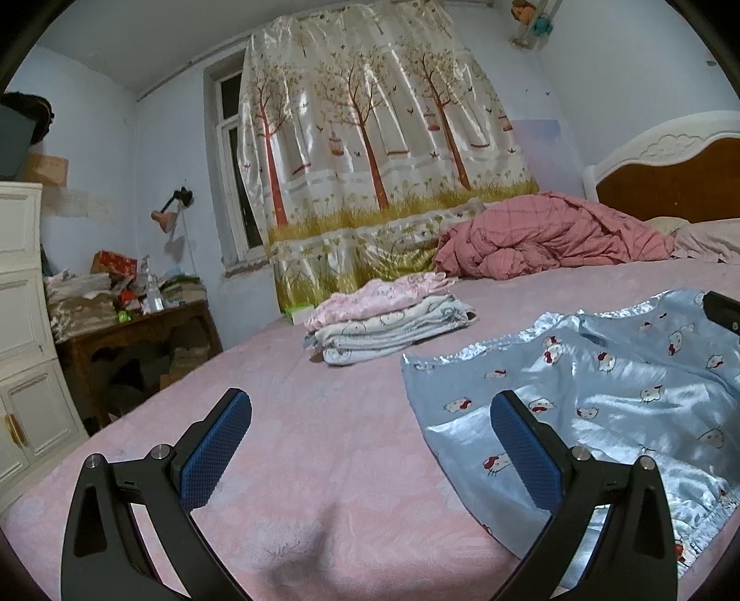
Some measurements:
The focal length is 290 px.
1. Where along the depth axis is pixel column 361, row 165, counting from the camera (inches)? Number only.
51.1
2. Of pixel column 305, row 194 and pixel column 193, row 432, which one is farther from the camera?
pixel column 305, row 194
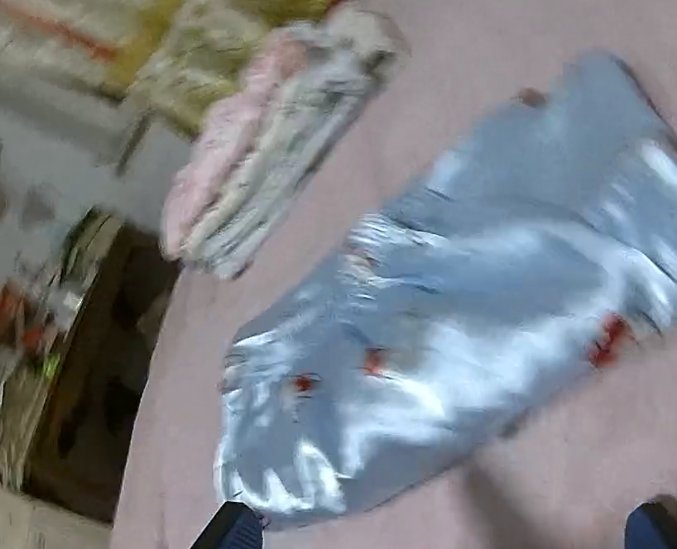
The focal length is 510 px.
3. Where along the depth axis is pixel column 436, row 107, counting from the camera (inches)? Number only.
13.3
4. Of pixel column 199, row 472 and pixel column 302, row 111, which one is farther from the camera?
pixel column 302, row 111
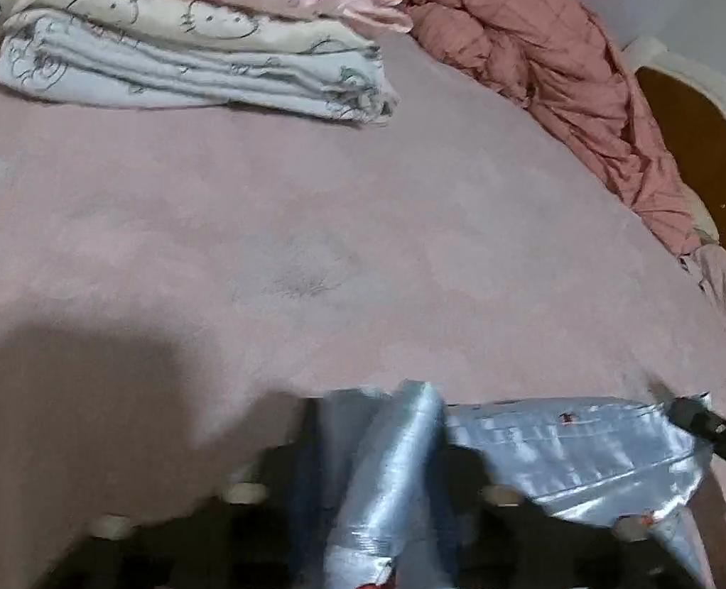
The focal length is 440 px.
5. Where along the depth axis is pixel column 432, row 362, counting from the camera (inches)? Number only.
8.3
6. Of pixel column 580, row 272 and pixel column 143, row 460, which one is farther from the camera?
pixel column 580, row 272
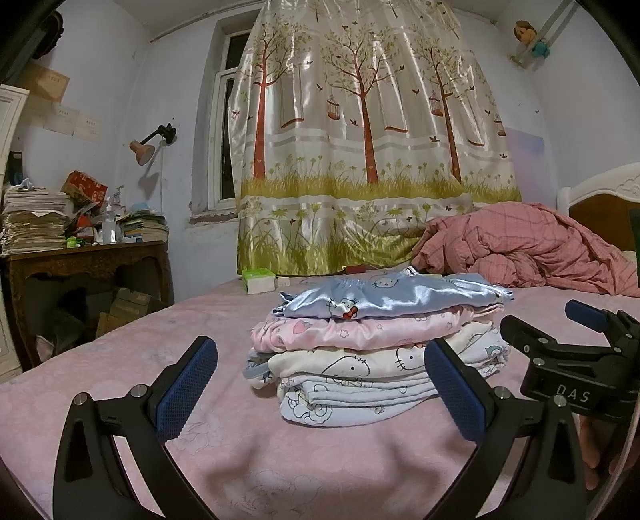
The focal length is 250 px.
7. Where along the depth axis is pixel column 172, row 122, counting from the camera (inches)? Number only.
42.8
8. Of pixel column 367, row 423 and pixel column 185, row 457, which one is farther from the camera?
pixel column 367, row 423
